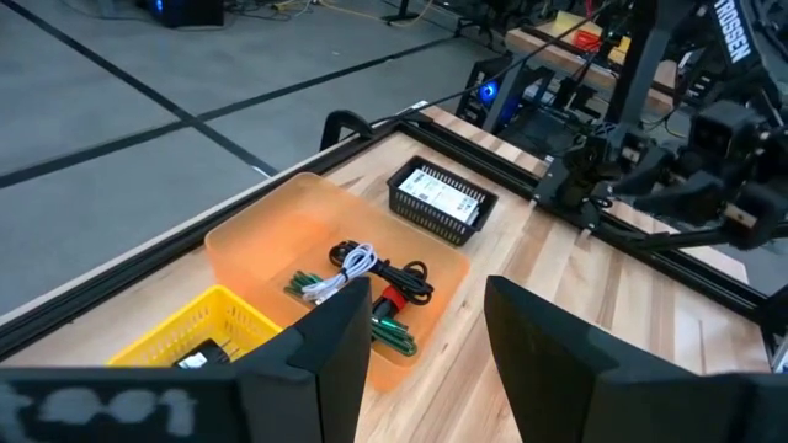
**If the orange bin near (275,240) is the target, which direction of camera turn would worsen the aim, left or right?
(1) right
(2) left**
1

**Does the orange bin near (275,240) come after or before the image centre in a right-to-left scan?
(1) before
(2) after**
2

